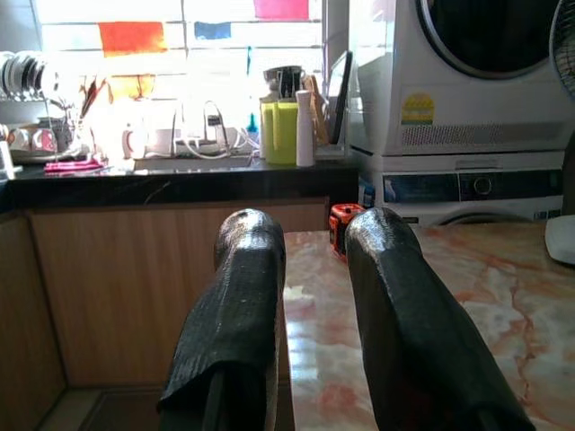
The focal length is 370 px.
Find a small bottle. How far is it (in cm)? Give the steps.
Location: (304, 152)
Edge pixels: (304, 91), (305, 166)
Size in pixels = sqrt((305 - 304)**2 + (166 - 91)**2) = 75 px
Actual size ~ 22.6 cm
Distance from the camera = focal length * actual size / size in pixels = 370 * 22.6 / 75 = 111.5 cm
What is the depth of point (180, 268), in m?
1.168
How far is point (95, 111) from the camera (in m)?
1.350
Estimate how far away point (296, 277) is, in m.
0.607
